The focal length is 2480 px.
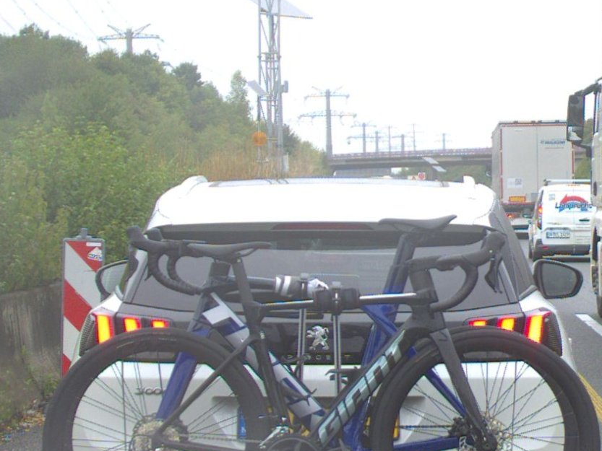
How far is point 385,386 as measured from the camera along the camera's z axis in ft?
23.4

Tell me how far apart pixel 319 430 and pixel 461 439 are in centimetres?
63

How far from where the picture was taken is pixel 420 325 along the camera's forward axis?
7.23m

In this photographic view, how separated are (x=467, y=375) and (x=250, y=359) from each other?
675 mm

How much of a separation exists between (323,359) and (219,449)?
0.47m

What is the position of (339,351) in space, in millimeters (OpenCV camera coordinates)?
(120, 393, 7820)

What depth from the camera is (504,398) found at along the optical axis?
7888 mm

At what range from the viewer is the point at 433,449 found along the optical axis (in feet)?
25.6

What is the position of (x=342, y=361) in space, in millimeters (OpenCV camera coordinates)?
(128, 418, 7666)

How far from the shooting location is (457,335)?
23.8ft

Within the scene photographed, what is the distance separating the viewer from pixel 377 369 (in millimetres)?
7673

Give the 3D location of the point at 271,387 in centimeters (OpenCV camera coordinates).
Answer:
(-9, 48, 748)

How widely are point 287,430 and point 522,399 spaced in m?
0.80

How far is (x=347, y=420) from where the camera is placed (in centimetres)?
699

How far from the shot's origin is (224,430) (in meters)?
7.89

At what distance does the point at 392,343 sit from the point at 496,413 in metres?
0.60

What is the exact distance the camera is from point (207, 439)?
25.8 feet

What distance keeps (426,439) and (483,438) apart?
461mm
